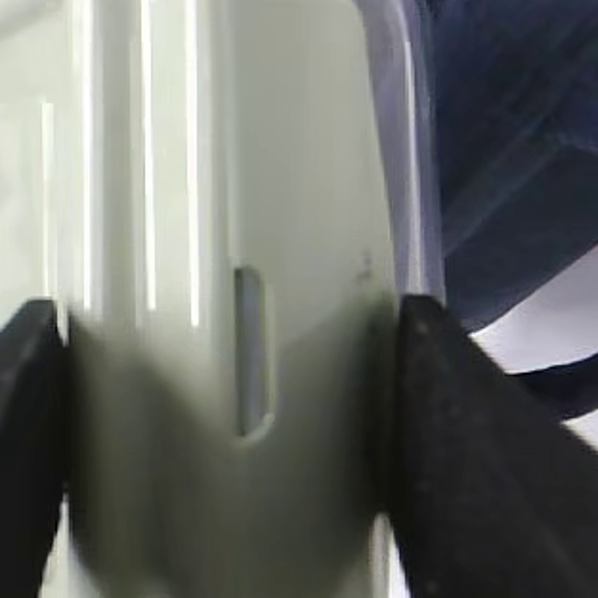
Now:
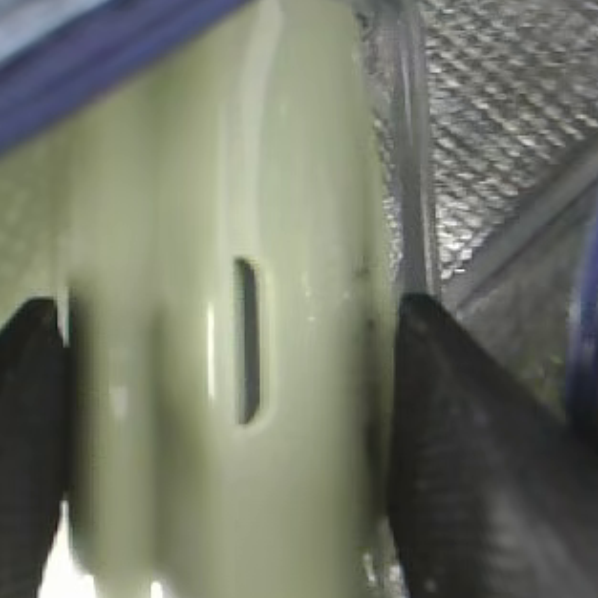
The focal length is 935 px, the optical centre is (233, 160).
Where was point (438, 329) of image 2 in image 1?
on the gripper
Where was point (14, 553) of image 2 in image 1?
on the gripper
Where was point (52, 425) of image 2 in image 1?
on the gripper
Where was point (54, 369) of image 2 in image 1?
on the gripper
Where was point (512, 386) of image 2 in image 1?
on the gripper
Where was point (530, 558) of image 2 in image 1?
on the gripper
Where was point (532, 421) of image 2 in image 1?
on the gripper
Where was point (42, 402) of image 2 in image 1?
on the gripper
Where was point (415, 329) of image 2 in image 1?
on the gripper
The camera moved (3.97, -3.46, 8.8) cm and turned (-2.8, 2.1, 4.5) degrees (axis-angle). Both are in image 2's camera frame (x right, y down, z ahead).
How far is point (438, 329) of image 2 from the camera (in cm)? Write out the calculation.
In image 1: it moves with the camera, so can't triangulate
Depth by eye ≈ 10.6 cm
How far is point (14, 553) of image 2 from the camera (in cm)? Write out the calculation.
In image 1: it moves with the camera, so can't triangulate
Depth by eye ≈ 8.9 cm
